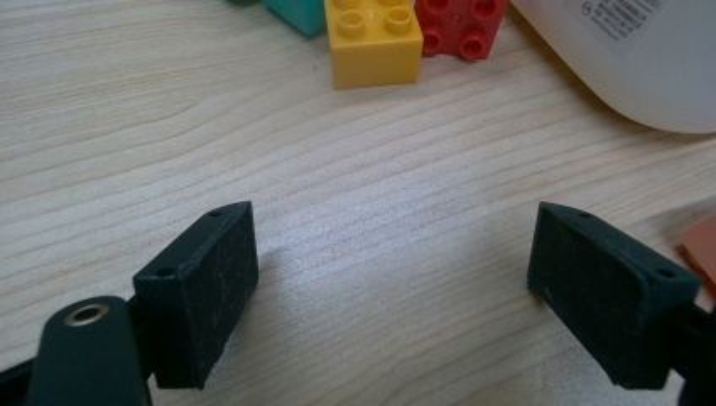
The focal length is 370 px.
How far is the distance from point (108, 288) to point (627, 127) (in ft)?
0.573

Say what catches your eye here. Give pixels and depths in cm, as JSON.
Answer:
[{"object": "yellow brick", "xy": [372, 38], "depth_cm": 12.3}, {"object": "red brick", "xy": [460, 26], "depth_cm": 13.5}]

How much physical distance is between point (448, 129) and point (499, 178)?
2.5 centimetres

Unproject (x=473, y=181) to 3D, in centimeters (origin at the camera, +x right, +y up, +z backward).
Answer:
(3.7, 0.7, -11.8)

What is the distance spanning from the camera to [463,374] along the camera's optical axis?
0.091m

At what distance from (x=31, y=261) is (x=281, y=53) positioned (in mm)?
108

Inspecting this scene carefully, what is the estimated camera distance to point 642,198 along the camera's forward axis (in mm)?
115

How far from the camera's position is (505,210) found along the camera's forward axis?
0.113m

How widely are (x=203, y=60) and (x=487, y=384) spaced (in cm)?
14.9

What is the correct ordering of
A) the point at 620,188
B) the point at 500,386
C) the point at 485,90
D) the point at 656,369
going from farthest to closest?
the point at 485,90
the point at 620,188
the point at 500,386
the point at 656,369

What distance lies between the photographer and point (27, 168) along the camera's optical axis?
120 mm

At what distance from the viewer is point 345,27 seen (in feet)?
0.393

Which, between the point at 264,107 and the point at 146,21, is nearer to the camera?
the point at 264,107

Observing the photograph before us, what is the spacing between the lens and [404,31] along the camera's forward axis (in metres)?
0.123

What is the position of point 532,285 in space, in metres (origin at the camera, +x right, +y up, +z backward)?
(0.047, -0.022, -0.099)

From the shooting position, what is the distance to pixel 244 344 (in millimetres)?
94

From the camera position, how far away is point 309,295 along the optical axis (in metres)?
0.100

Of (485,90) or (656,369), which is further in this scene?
(485,90)
